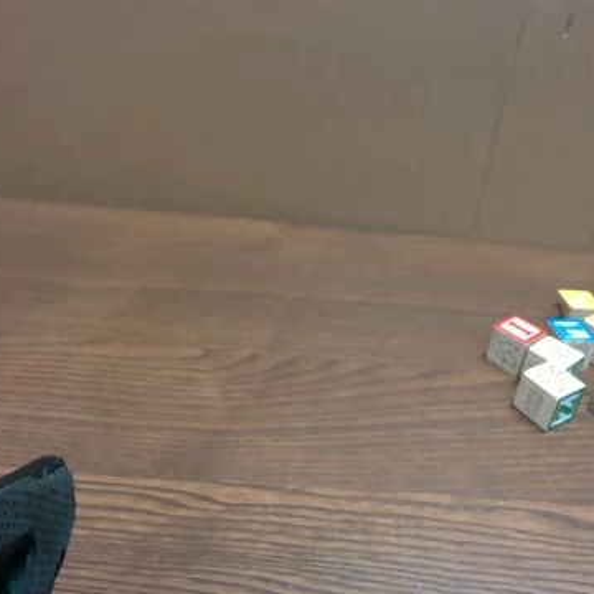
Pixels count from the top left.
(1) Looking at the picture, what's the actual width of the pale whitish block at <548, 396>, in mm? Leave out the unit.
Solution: 45
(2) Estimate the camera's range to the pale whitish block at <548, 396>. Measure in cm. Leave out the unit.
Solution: 34.8
